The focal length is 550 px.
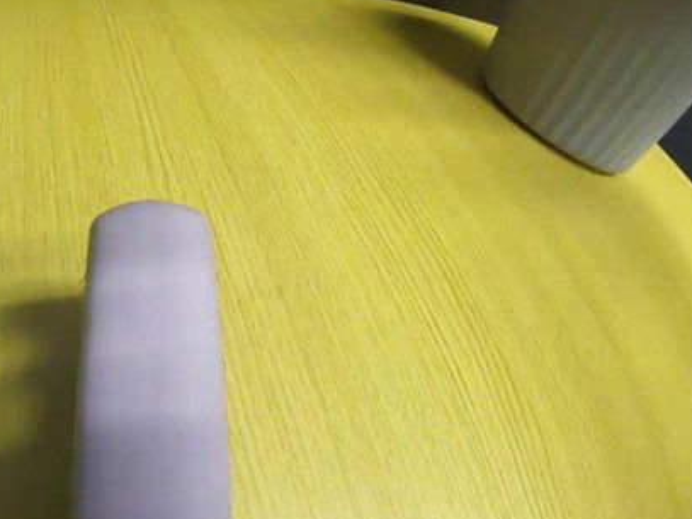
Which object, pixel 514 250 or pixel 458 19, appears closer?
pixel 514 250

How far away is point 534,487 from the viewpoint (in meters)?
0.223

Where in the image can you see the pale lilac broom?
[152, 395]

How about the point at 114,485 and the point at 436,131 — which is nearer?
the point at 114,485

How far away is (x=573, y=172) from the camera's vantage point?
444mm

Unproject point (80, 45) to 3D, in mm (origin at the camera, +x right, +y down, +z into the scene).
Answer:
(-169, -180, 326)

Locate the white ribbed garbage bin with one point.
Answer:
(609, 38)

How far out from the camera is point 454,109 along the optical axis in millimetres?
430

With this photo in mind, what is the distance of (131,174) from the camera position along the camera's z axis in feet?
0.842

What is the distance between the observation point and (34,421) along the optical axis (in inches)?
6.26

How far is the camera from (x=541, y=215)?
37.0 centimetres

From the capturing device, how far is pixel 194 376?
116 mm

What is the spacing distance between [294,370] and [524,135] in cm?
34.6

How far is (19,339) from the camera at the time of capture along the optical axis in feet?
0.581

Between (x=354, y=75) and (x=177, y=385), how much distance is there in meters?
0.357

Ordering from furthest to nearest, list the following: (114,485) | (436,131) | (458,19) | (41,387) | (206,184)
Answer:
(458,19)
(436,131)
(206,184)
(41,387)
(114,485)

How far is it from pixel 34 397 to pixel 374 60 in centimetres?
40.0

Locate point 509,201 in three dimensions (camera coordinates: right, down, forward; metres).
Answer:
(0.115, -0.046, 0.364)

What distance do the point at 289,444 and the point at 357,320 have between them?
2.94 inches
